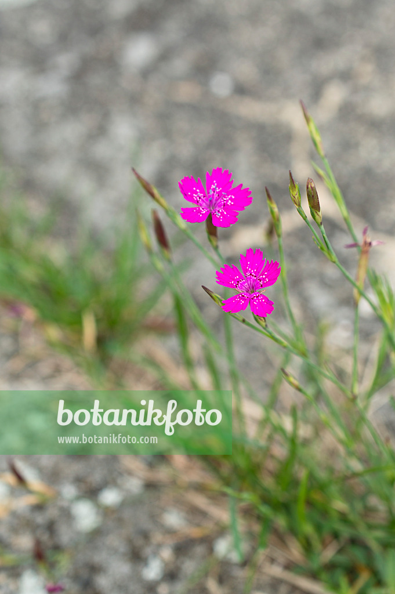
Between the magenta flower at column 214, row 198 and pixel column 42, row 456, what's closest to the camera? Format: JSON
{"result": "magenta flower at column 214, row 198"}
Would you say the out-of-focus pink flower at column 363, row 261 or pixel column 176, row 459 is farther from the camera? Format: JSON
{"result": "pixel column 176, row 459"}
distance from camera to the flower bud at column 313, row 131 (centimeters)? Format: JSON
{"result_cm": 19.7}
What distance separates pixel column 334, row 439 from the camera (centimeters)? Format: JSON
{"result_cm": 27.9}
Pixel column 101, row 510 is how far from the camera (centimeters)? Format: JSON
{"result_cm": 26.5}
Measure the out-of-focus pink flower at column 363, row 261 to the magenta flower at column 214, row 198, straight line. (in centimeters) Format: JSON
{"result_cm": 4.7}
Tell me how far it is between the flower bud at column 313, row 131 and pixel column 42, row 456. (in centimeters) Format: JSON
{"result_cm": 15.7}
